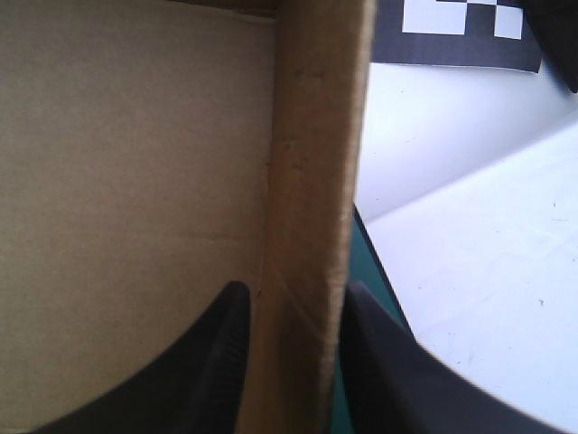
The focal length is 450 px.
[request] Depth estimate for the spot at (x=54, y=262), please.
[reply] 16.9 centimeters
[request] Say the depth of the spot at (x=52, y=306).
[reply] 17.1 centimeters
[request] Where along the depth axis is the spot at (x=504, y=193), counting from the camera?
[reply] 23.0 centimeters
[request] The spot at (x=133, y=273) further away than the spot at (x=217, y=325)?
[reply] Yes
[request] Checking: how far is the spot at (x=42, y=81) from my camera right now?
[reply] 16.0 centimeters
[request] How far is the spot at (x=23, y=226) from me, looking through this camera?
[reply] 16.5 centimeters
[request] Please estimate how far the spot at (x=54, y=262) lies from the spot at (x=133, y=273).
[reply] 2.8 centimeters
